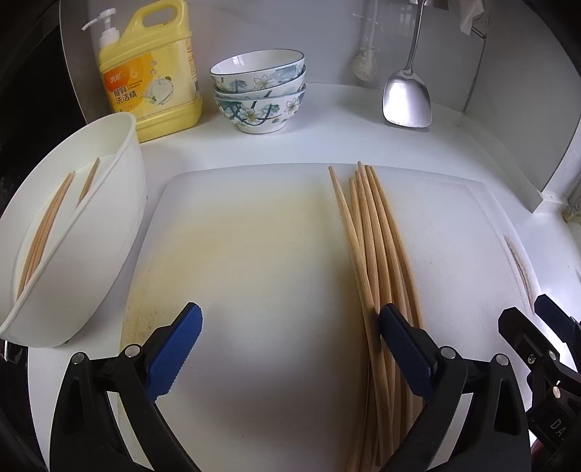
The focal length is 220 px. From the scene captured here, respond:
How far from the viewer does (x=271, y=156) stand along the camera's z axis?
0.763 feet

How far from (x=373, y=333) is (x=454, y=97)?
0.521 meters

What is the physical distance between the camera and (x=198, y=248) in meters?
0.148

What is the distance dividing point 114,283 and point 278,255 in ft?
0.457

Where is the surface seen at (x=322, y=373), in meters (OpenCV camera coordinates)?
(0.017, 0.070, 0.104)

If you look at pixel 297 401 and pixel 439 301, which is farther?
pixel 439 301

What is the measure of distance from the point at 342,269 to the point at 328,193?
7.0cm

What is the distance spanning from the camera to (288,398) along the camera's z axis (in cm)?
9.6

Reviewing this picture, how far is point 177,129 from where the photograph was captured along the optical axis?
0.275 metres

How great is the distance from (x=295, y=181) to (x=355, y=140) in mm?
135

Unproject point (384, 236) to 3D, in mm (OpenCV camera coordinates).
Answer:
(67, -5, 149)

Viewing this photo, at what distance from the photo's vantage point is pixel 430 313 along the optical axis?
0.122 m

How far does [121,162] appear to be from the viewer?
11.6cm

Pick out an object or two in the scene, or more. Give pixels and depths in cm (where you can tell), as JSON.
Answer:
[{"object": "cutting board", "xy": [254, 254], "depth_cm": 14.6}, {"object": "desk", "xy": [327, 145], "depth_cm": 24.8}, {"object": "white holder", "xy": [91, 236]}, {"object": "chopsticks", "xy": [374, 254], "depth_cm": 14.0}]

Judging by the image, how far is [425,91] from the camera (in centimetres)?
24.7

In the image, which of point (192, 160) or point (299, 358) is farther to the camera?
point (192, 160)

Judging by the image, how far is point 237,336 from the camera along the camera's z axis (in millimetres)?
116

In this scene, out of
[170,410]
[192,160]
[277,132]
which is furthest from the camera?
[277,132]
